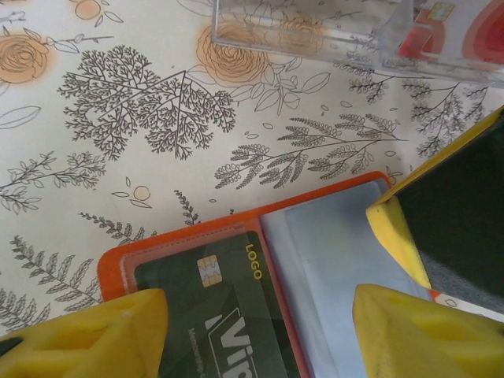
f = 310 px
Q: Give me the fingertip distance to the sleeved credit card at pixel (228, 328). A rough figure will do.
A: Approximately 4 cm.
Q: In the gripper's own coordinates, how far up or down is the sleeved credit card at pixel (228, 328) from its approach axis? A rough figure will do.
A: Down: 3 cm.
